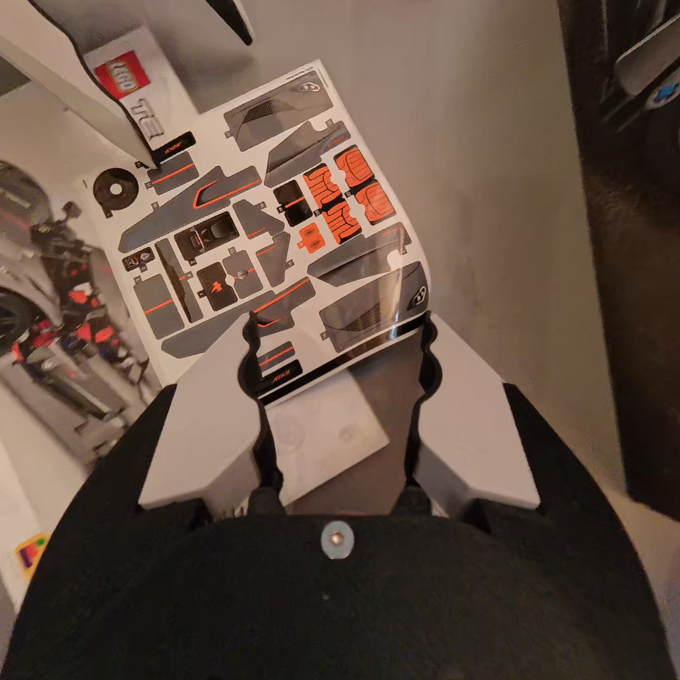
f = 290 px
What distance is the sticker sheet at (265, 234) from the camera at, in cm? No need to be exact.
16 centimeters.
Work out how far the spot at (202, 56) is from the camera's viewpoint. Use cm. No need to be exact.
17 centimeters.
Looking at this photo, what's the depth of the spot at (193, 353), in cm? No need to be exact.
15 centimeters.
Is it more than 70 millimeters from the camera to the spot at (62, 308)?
Yes.
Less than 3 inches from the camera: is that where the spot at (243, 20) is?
No.
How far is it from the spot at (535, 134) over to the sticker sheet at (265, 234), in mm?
165 millimeters.
